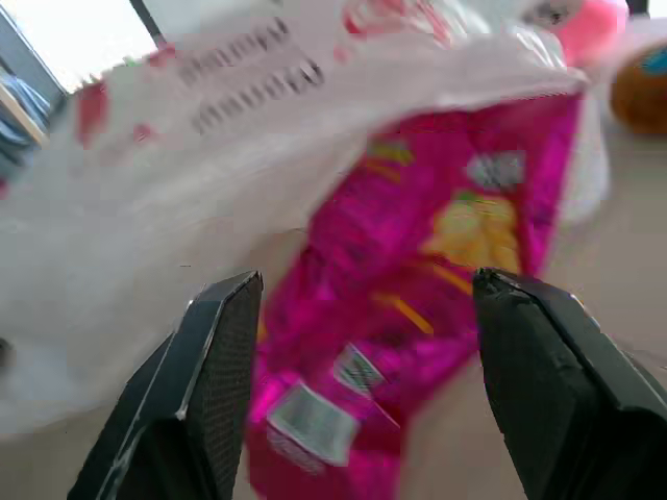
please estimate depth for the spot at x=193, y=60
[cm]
Its depth is about 22.1 centimetres.

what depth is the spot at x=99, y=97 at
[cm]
The spot at x=99, y=97 sits about 23.7 centimetres away.

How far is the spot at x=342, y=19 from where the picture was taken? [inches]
The depth is 7.9 inches.

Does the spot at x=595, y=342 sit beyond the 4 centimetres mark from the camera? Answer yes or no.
yes

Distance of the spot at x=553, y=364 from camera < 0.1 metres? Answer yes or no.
yes

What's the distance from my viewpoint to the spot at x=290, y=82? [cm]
The spot at x=290, y=82 sits about 20.4 centimetres away.

